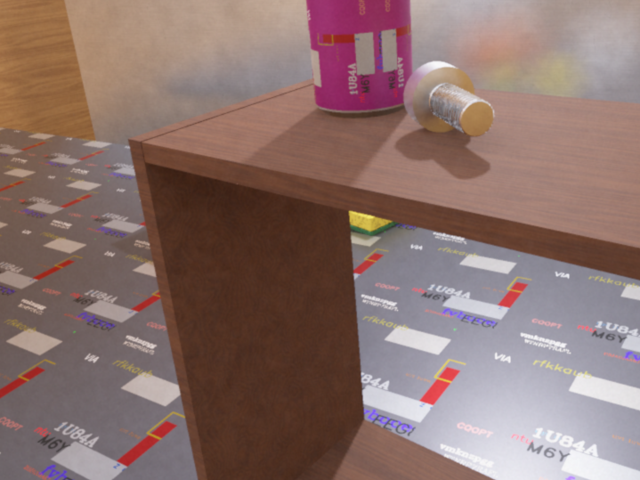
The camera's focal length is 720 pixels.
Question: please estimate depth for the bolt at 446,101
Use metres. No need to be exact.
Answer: 0.31 m

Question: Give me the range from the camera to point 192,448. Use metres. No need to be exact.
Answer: 0.45 m

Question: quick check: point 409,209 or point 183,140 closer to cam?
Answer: point 409,209

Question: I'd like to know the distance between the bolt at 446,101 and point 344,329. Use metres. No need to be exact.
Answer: 0.26 m

